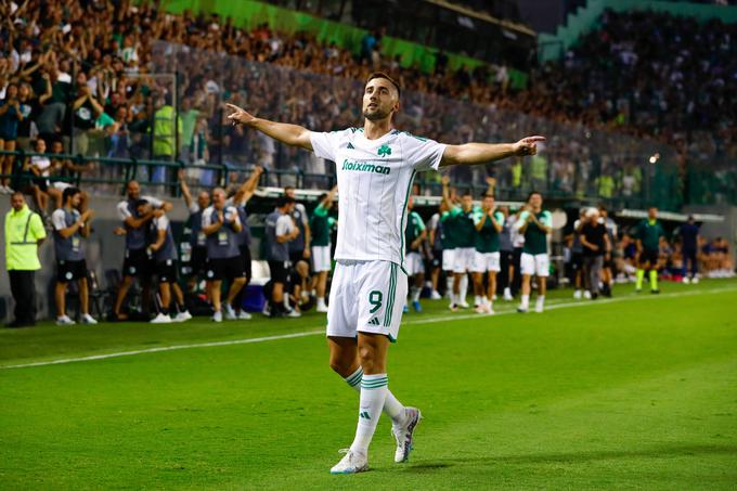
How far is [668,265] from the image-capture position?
1631 inches

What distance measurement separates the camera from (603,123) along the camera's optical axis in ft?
164

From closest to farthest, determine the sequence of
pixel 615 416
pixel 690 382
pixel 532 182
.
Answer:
pixel 615 416, pixel 690 382, pixel 532 182

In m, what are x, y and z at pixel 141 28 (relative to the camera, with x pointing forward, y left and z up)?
(26.66, 4.75, 4.54)

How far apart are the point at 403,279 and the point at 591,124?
40.2 metres

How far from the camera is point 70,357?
49.3ft

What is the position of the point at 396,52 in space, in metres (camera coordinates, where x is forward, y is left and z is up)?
(43.47, -0.94, 6.58)

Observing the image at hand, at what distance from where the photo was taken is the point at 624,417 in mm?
10023

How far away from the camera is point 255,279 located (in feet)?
76.8

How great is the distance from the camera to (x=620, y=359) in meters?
15.1

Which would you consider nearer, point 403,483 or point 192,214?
point 403,483

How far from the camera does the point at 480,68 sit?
154 ft

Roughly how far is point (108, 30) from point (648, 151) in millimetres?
24129

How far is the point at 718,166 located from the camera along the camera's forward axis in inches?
1877

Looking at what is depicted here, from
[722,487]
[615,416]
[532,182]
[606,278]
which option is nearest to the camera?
[722,487]

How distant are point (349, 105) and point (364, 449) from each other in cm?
2075

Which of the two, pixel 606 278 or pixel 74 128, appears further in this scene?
pixel 606 278

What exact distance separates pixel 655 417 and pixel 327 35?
3096 centimetres

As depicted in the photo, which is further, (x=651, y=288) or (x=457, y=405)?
(x=651, y=288)

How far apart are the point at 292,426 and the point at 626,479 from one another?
306 centimetres

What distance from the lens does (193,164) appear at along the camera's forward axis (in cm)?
2392

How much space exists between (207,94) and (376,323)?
1701cm

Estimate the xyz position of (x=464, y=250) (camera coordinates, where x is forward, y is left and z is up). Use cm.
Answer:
(2444, -184, -10)
